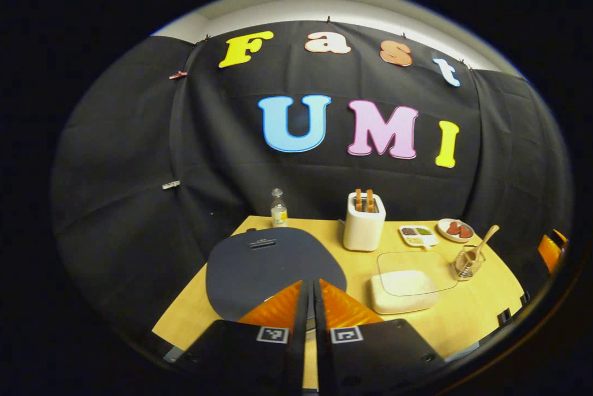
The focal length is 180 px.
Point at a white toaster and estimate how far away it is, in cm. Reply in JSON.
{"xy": [364, 223], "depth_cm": 53.3}
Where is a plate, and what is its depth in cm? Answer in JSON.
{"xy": [455, 230], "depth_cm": 60.8}
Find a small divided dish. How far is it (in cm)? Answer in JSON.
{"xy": [419, 235], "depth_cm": 62.8}
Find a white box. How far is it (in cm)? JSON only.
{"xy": [406, 291], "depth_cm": 34.4}
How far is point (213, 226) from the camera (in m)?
0.847
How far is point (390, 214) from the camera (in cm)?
84.2
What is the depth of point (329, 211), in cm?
85.2
